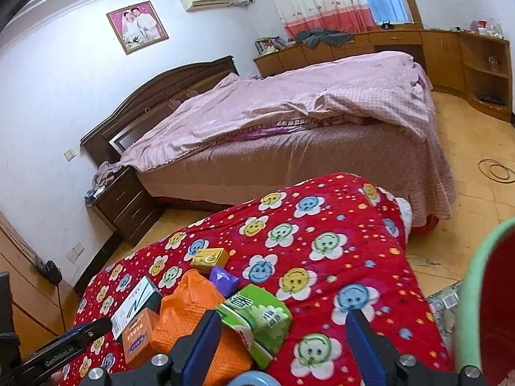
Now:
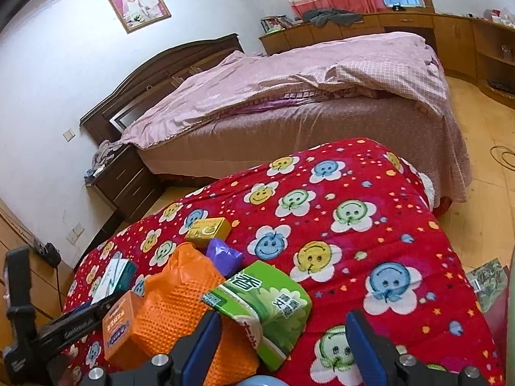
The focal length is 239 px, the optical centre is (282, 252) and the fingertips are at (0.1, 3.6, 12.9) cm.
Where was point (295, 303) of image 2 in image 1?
[278, 316]
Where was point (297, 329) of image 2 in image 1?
[280, 336]
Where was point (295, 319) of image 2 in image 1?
[279, 328]
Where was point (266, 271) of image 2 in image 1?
[257, 293]
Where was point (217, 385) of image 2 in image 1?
[220, 377]
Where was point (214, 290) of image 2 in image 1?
[217, 308]
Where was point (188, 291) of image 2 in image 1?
[198, 308]
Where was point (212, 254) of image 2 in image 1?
[214, 279]
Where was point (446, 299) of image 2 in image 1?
[398, 312]
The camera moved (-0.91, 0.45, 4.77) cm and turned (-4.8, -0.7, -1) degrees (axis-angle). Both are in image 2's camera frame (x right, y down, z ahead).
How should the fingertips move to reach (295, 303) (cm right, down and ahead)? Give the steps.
Same point in image 1: (278, 316)
Lens distortion: small
Corrected for the turn = (278, 316) rotated by (4.8, 0.7, 1) degrees = (280, 295)
Shift in x = 280 - 295 = -15 px
Pixels from centre = 280 - 282 = -2 px
Depth = (focal length × move right - pixels from centre × move ahead) / shift = (239 × (-0.91) - (-2) × 4.77) / (-15) = (-217.49 - (-9.54)) / (-15) = -207.95 / (-15) = 13.9 cm
Right of the camera = (x - centre x) × depth / focal length = (295 - 282) × 13.9 / 239 = 0.8 cm
Down from the camera = (y - centre y) × depth / focal length = (303 - 252) × 13.9 / 239 = 3.0 cm
From the fingertips = (right, down, depth) - fingertips = (0.8, 3.0, 13.9) - (0.1, 3.6, 12.9) = (0.7, -0.6, 1.0) cm
Between the fingers? maybe
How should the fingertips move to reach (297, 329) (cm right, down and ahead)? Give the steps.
Same point in image 1: (280, 336)
Lens distortion: small
Corrected for the turn = (280, 336) rotated by (4.8, 0.7, 1) degrees = (282, 314)
Shift in x = 282 - 297 = -15 px
Pixels from centre = 282 - 282 = 0 px
Depth = (focal length × move right - pixels from centre × move ahead) / shift = (239 × (-0.91) - 0 × 4.77) / (-15) = (-217.49 - 0) / (-15) = -217.49 / (-15) = 14.5 cm
Right of the camera = (x - centre x) × depth / focal length = (297 - 282) × 14.5 / 239 = 0.9 cm
Down from the camera = (y - centre y) × depth / focal length = (329 - 252) × 14.5 / 239 = 4.7 cm
From the fingertips = (right, down, depth) - fingertips = (0.9, 4.7, 14.5) - (0.1, 3.6, 12.9) = (0.8, 1.1, 1.6) cm
Between the fingers? maybe
